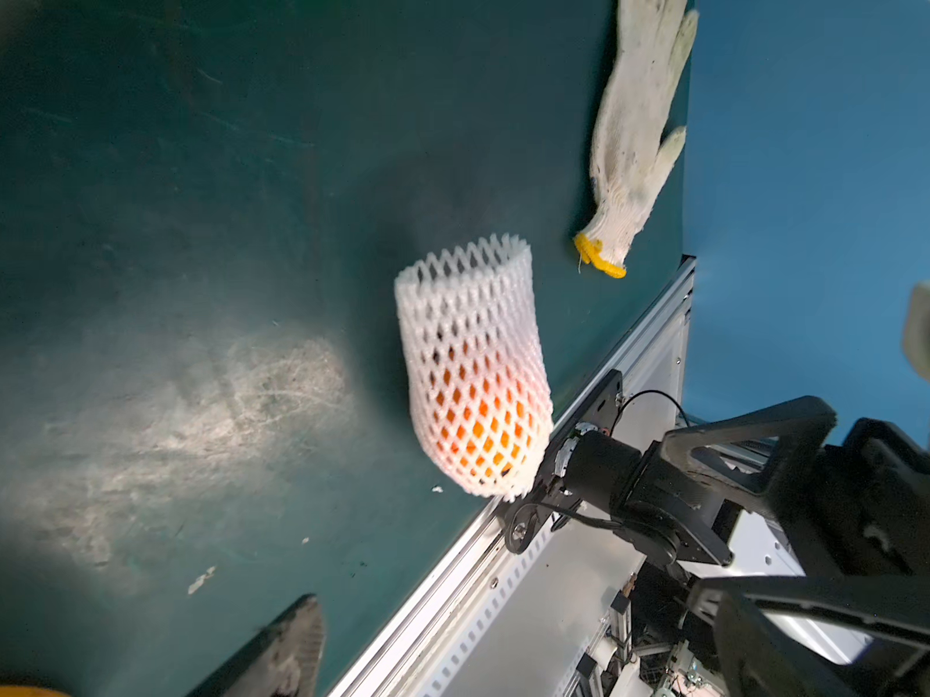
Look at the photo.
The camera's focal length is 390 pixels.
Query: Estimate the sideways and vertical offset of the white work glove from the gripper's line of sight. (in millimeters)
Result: Shift it 99 mm right and 169 mm up.
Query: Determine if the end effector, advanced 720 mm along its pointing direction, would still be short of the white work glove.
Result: no
